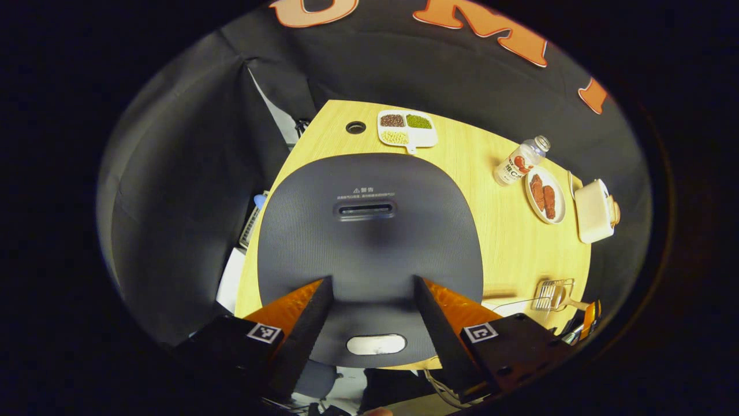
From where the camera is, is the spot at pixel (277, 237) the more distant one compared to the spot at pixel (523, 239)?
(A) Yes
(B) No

B

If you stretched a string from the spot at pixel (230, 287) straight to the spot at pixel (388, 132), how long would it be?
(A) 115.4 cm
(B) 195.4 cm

A

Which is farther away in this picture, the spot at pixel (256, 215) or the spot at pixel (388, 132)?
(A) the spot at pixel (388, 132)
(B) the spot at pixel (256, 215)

B

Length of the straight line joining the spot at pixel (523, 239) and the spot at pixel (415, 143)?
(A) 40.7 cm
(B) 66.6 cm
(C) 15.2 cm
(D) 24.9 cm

A

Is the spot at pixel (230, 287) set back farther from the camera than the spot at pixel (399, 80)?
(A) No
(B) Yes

B

